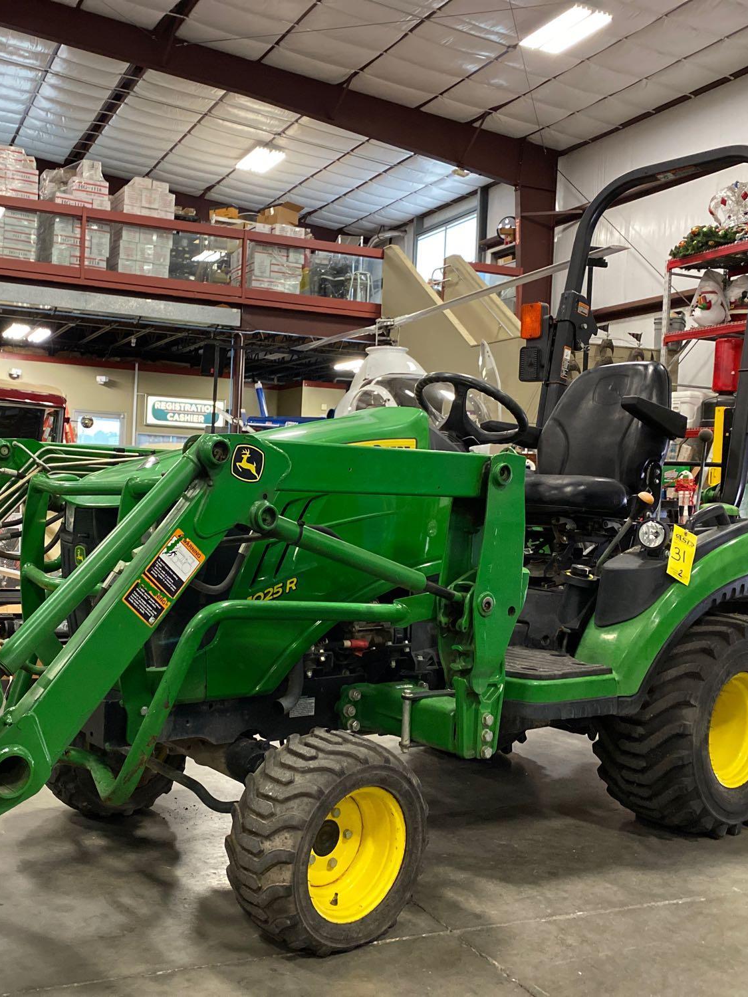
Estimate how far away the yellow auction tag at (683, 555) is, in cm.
295.5
